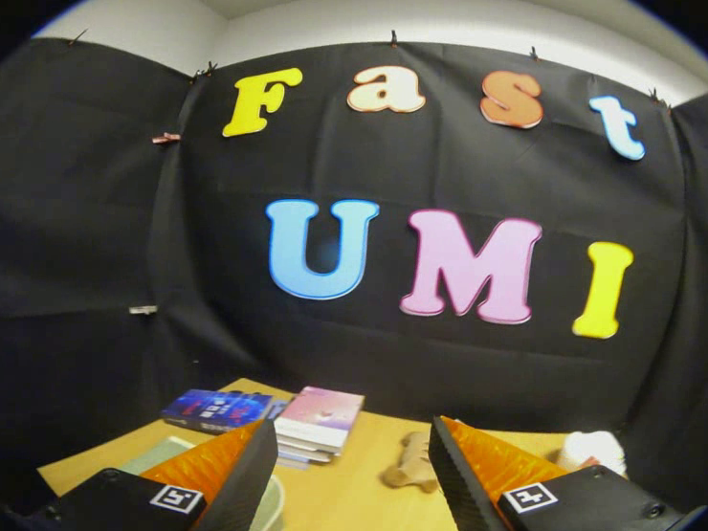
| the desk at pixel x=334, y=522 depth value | 36cm. |
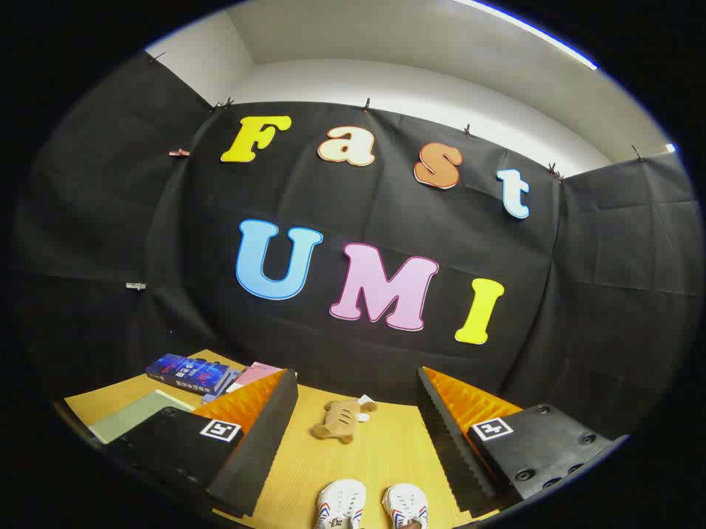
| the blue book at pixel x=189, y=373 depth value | 56cm. |
